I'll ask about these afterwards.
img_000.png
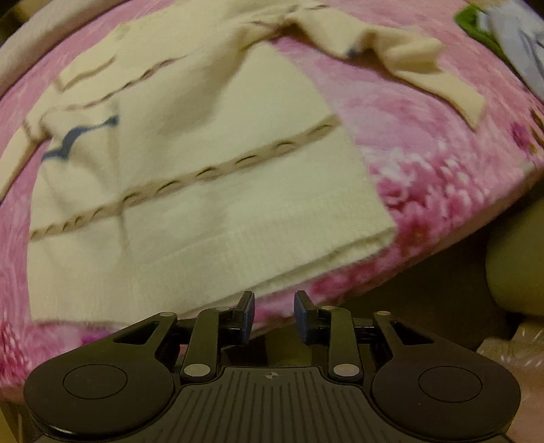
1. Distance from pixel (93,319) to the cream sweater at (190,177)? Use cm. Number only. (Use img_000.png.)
16.7
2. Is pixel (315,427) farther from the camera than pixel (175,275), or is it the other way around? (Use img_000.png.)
pixel (175,275)
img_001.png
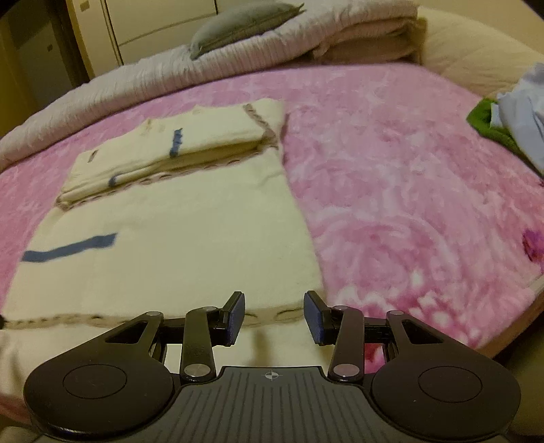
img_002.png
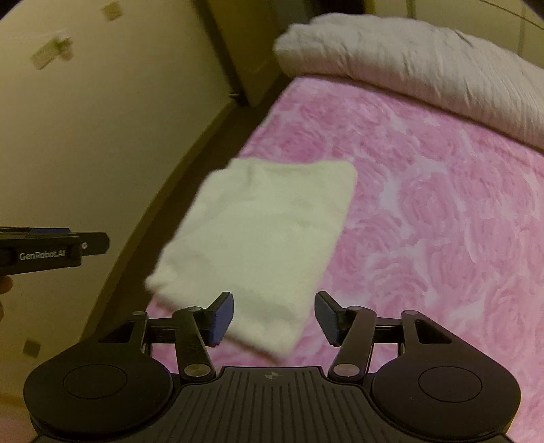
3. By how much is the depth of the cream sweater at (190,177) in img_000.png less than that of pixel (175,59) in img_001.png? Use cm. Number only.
45.6
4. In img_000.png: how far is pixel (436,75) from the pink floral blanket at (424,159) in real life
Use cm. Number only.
16.9
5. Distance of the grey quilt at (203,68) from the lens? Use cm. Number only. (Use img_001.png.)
63.4
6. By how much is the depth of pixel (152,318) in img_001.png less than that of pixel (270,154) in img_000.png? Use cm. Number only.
13.0
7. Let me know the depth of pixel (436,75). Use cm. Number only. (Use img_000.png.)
24.3
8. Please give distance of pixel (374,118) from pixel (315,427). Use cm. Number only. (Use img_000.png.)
26.6
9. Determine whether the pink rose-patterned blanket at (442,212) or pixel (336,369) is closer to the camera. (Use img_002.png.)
pixel (336,369)
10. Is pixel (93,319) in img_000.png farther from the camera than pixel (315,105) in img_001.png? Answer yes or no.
No.
